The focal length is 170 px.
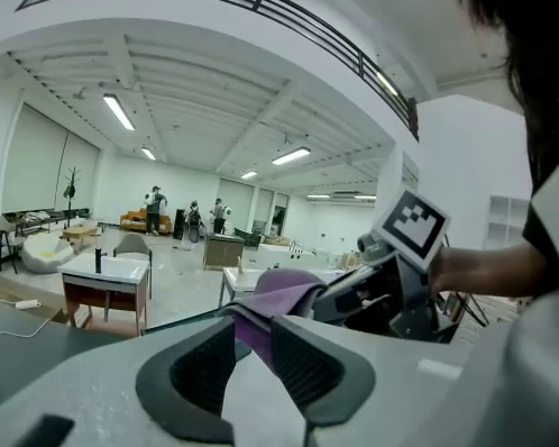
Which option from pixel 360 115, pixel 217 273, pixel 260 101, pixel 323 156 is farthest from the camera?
pixel 323 156

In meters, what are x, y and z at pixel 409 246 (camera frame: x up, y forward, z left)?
(-0.020, 0.141, -0.122)

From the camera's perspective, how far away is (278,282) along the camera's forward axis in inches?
8.59

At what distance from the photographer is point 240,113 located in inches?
96.11

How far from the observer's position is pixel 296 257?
4497mm

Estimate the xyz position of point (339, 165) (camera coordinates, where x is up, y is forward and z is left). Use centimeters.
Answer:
(126.3, 361.2, -132.4)

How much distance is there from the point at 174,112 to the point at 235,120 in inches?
44.25

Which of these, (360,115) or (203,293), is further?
(203,293)

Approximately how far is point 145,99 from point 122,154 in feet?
10.369

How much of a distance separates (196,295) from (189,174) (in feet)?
12.919

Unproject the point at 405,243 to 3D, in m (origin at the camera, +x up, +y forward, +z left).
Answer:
(-0.017, 0.144, -0.119)

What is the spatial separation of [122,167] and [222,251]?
4.241 m

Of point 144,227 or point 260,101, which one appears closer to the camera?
point 260,101

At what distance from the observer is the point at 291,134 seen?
9.669 ft

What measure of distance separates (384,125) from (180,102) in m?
2.975

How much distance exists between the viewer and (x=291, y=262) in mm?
4387

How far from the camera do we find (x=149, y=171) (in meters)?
4.174

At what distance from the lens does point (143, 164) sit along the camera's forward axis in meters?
4.058

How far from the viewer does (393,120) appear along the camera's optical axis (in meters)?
2.031

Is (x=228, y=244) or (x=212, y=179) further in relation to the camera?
(x=212, y=179)

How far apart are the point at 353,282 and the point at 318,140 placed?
338.6 cm

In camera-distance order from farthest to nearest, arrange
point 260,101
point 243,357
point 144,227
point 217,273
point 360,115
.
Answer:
point 144,227, point 217,273, point 260,101, point 360,115, point 243,357

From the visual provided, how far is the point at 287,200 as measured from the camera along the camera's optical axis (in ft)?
16.463
